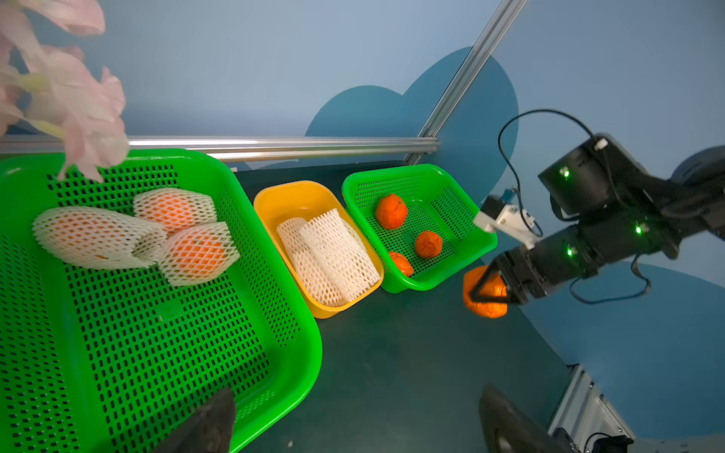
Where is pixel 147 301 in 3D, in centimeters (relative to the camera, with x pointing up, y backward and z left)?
(-7.6, -33.5, 27.9)

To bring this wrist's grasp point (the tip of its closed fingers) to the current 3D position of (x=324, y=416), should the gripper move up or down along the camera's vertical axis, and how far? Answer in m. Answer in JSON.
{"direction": "down", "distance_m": 0.179}

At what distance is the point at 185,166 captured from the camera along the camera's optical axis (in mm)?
366

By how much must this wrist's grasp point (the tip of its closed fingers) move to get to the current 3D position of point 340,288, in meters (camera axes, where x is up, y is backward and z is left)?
(-0.018, -0.283, 0.027)

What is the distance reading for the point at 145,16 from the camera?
315 millimetres

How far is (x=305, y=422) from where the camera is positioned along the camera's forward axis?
339mm

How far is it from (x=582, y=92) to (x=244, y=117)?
67.2 cm

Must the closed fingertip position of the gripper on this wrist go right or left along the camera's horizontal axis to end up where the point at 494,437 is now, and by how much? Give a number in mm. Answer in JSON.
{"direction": "right", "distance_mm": 43}

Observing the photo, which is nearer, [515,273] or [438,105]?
[515,273]

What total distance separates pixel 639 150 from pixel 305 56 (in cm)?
63.4

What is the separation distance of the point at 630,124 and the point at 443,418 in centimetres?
60.7

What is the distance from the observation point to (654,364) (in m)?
0.522

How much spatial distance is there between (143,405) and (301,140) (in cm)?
46.4

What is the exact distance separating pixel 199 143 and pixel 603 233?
0.571 m

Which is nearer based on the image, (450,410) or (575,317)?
(450,410)

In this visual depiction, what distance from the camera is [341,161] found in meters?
0.652

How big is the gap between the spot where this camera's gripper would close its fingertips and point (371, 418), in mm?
344

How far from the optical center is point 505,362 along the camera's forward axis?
54.0 cm

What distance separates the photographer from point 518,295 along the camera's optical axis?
0.324m

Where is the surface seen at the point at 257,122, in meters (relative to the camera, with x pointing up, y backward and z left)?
(0.214, -0.494, 0.198)

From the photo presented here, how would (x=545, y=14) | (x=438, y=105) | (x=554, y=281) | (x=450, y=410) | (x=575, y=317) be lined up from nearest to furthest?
(x=554, y=281) < (x=450, y=410) < (x=545, y=14) < (x=575, y=317) < (x=438, y=105)

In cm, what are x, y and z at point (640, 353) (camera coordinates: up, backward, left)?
(-22.3, -53.3, -59.6)

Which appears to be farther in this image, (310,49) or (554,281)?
(310,49)

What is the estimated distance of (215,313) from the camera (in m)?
0.364

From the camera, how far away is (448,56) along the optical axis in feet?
2.002

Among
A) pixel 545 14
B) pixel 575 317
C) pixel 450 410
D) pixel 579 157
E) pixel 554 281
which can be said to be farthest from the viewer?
pixel 575 317

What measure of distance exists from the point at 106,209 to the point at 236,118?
24.3 centimetres
